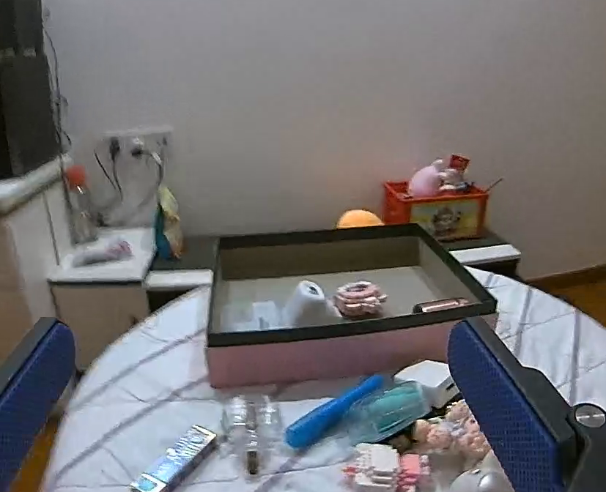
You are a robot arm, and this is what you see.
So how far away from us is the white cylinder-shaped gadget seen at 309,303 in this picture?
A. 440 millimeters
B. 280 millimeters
A
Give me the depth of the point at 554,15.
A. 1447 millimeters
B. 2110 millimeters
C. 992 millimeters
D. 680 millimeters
A
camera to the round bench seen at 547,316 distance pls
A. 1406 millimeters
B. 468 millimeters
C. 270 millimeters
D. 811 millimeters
B
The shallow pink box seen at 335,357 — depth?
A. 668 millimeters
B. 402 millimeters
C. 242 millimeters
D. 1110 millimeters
B
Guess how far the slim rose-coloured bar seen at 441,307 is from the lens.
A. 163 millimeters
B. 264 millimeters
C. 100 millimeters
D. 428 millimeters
D
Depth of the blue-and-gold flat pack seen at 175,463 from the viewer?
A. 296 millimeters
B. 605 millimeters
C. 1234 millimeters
A
